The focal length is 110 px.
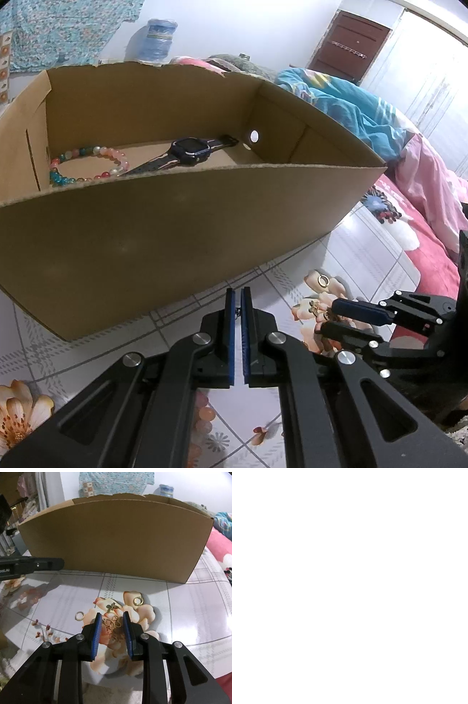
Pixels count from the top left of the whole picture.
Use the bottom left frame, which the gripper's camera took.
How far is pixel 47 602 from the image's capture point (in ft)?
0.506

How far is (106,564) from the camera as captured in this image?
0.552 feet

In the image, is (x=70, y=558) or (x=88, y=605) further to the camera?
(x=70, y=558)

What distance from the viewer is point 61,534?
0.132 meters

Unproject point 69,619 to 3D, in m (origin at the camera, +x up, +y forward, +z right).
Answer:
(-0.044, 0.136, -0.063)

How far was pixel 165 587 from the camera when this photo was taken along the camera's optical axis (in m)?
0.159

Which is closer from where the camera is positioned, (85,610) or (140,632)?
(140,632)

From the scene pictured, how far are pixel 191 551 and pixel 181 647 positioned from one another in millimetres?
115

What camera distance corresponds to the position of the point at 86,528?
122 millimetres

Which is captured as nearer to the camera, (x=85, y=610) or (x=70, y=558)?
(x=85, y=610)

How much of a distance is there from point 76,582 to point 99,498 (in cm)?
23.7

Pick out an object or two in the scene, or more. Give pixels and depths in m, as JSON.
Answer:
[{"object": "butterfly earring", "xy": [112, 622], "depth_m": 0.131}]

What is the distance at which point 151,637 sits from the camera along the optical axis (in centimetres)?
7.6

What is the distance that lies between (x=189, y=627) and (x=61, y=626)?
0.568ft

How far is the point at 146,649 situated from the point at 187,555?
0.414 ft

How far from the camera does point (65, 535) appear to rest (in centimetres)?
13.5

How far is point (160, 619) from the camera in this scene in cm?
12.9

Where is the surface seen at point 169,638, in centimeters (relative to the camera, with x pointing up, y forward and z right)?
(-6.1, 11.3, 6.6)
